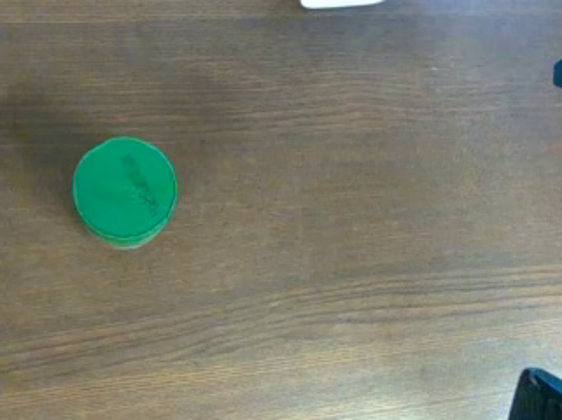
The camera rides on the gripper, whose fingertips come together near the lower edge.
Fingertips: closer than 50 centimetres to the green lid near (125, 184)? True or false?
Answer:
true
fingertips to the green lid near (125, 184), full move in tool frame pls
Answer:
6.9 centimetres to the left, then 7.6 centimetres down, then 26.0 centimetres forward
